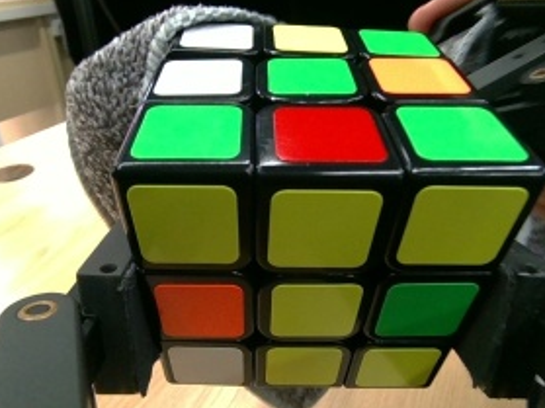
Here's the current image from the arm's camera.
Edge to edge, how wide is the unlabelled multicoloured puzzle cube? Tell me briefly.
Looks like 6.3 centimeters.

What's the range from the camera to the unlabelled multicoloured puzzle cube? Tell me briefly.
Looks like 6.3 centimeters.

